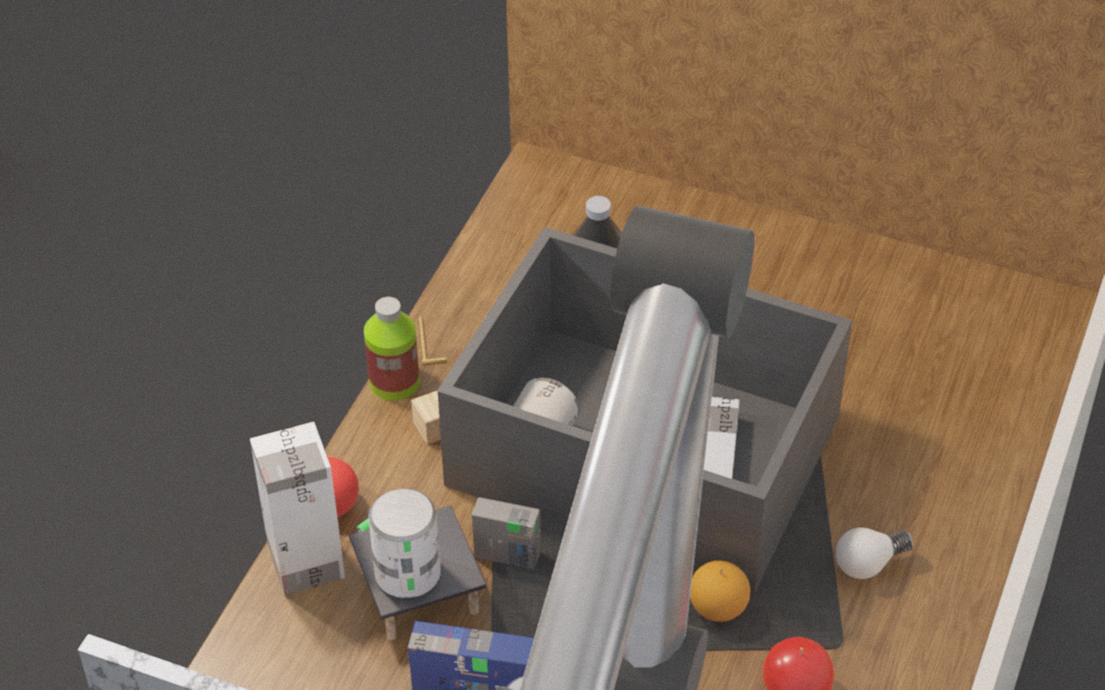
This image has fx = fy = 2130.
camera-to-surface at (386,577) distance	2.4 metres
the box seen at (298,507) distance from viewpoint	2.4 metres
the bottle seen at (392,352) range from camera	2.6 metres
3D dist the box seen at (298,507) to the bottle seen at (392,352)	0.3 metres
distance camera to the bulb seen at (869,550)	2.4 metres
